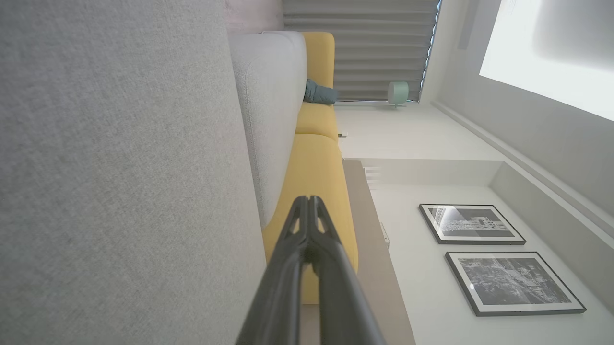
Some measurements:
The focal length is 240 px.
- Of the two, the spot at column 453, row 40 and the spot at column 102, row 57, which one is farther back? Answer in a sentence.
- The spot at column 453, row 40 is the more distant one.
- What's the depth to the spot at column 267, row 236 in centimetres? Answer in a sentence.
- It's 84.2cm away.
- I need to know which of the spot at column 234, row 62 and the spot at column 69, row 311 is farther from the camera. Tell me briefly.
- The spot at column 234, row 62.
- Could you check which is nearer to the camera, the spot at column 530, row 315 or the spot at column 346, row 99? Tell me briefly.
- Going with the spot at column 530, row 315.
